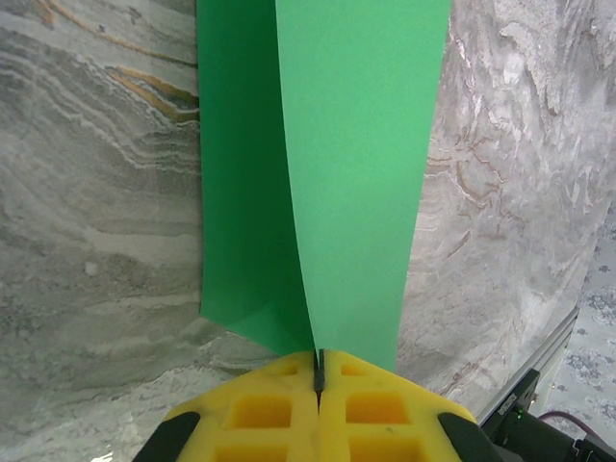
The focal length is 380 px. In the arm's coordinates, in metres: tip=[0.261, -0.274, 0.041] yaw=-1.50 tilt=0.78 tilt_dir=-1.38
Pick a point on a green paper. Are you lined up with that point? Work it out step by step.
Green paper: pixel (253, 291)
Where the gripper would land, going straight down: (270, 339)
Gap right in the image: about -0.002 m
Gap up in the image: about 0.014 m
Image right, in the arm's axes = (cos(yaw), sin(yaw)) = (cos(-1.50), sin(-1.50)) = (0.071, -0.997)
Image up, in the arm's axes = (-sin(yaw), cos(yaw)) = (0.997, 0.071)
Move = gap right * image right + gap up * image up = -0.002 * (0.071, -0.997) + 0.014 * (0.997, 0.071) = (0.014, 0.003) m
New position = tip + move = (0.261, -0.274) + (0.014, 0.003) = (0.275, -0.271) m
Distance to move = sqrt(0.014^2 + 0.003^2) = 0.014 m
Lined up (within 0.02 m)? 0.014 < 0.02, so yes
